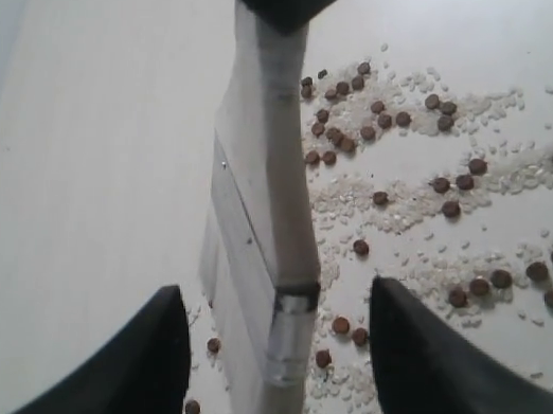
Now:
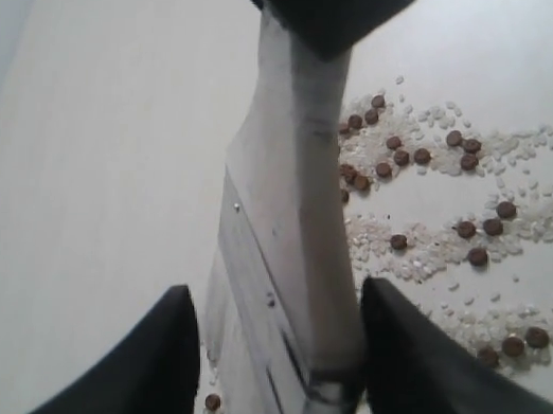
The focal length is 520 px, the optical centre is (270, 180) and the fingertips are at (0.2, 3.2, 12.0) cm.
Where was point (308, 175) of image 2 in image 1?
[276, 131]
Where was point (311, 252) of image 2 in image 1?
[279, 195]
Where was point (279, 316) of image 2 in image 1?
[254, 250]
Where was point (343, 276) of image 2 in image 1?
[300, 211]
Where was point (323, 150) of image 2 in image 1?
[286, 111]
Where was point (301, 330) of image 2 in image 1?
[269, 258]
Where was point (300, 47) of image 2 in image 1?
[263, 25]
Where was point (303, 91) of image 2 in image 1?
[268, 62]
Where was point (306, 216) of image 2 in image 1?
[271, 166]
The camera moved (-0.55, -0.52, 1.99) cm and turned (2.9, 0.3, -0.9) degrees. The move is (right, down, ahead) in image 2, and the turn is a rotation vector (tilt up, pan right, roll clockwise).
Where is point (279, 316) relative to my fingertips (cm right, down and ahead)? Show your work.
Match in image 1: (254, 250)
Lens distortion: small
With the camera's turn undone = (254, 250) rotated by (-2.9, -0.3, 0.9) degrees = (250, 277)
Disparity in y = 277 - 316 = -39 px
Pixels from centre = 277 - 180 = 97 px
Depth = (focal length · move down - pixels from centre · move ahead) / disparity = (520 · (-0.52) - 97 · 1.99) / (-39) = (-270.4 - 193.03) / (-39) = -463.43 / (-39) = 11.9 cm
Right of the camera = (x - centre x) · depth / focal length = (279 - 270) · 11.9 / 520 = 0.2 cm
Down from the camera = (y - centre y) · depth / focal length = (316 - 180) · 11.9 / 520 = 3.1 cm
Offset = (right, down, depth) - fingertips = (0.2, 3.1, 11.9) - (0.2, 3.2, 12.0) = (0.0, -0.1, -0.1) cm
If I closed now, would that point be between the fingertips? yes
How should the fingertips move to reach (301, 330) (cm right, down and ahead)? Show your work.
Match in image 1: (269, 258)
Lens distortion: small
With the camera's turn undone = (269, 258) rotated by (-2.9, -0.3, 0.9) degrees = (265, 285)
Disparity in y = 285 - 330 = -45 px
Pixels from centre = 285 - 180 = 105 px
Depth = (focal length · move down - pixels from centre · move ahead) / disparity = (520 · (-0.52) - 105 · 1.99) / (-45) = (-270.4 - 208.95) / (-45) = -479.35 / (-45) = 10.7 cm
Right of the camera = (x - centre x) · depth / focal length = (301 - 270) · 10.7 / 520 = 0.6 cm
Down from the camera = (y - centre y) · depth / focal length = (330 - 180) · 10.7 / 520 = 3.1 cm
Offset = (right, down, depth) - fingertips = (0.6, 3.1, 10.7) - (0.2, 3.2, 12.0) = (0.4, -0.1, -1.3) cm
If I closed now, would that point be between the fingertips? yes
